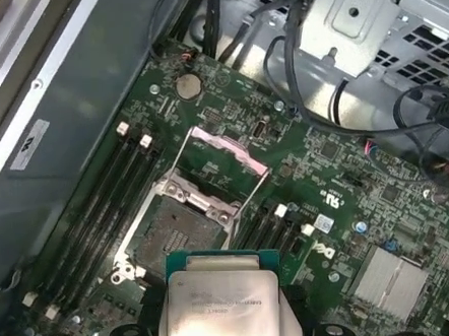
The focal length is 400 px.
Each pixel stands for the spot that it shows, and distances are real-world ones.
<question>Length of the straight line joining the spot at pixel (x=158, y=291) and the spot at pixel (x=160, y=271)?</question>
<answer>~17.0 cm</answer>
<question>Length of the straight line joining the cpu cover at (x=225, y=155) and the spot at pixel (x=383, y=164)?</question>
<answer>~12.6 cm</answer>
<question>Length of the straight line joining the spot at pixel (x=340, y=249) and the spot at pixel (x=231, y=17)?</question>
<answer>~21.2 cm</answer>
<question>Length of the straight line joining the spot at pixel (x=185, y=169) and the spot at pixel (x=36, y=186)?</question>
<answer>~11.5 cm</answer>
